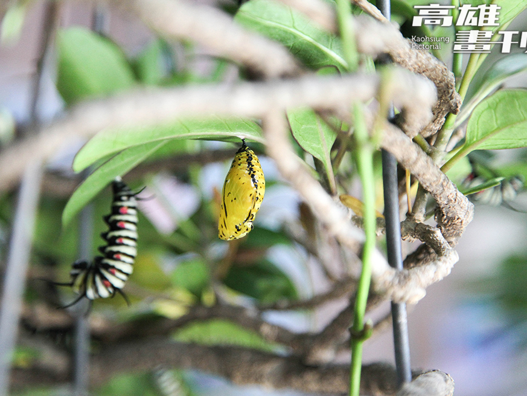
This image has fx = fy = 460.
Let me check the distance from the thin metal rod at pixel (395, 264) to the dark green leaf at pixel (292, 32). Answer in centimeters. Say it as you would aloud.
Eight centimetres.

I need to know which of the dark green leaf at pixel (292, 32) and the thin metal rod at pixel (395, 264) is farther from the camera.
The dark green leaf.

